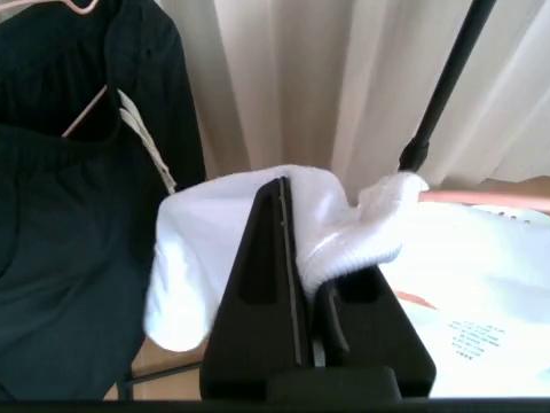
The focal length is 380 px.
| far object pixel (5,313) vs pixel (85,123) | pixel (85,123) |
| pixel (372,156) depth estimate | 95.1 centimetres |
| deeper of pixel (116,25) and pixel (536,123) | pixel (536,123) |
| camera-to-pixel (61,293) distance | 37.8 centimetres |
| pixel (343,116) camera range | 77.3 centimetres |
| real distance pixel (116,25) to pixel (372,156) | 70.9 centimetres |
